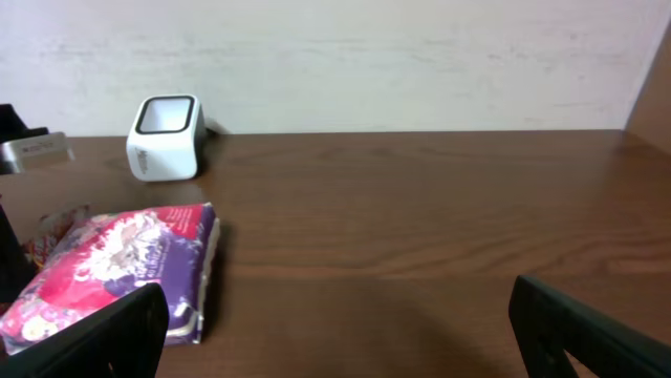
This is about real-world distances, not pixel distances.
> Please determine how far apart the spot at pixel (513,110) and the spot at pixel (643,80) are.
Roughly 216 mm.
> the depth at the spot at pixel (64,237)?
Roughly 280 mm.
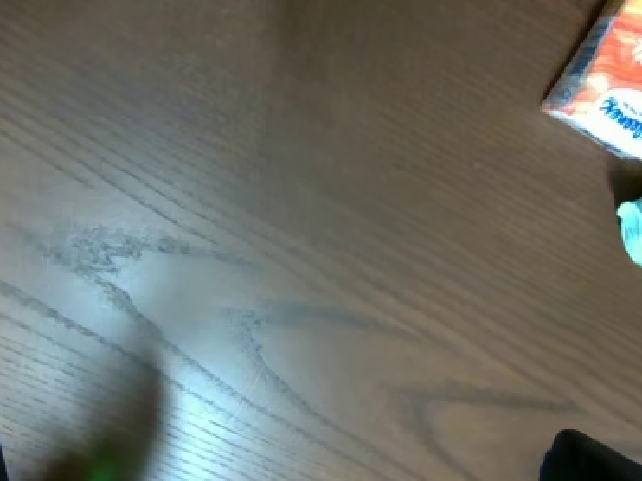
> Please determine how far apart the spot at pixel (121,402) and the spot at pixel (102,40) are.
Roughly 200 mm.
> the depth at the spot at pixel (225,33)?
Roughly 277 mm.
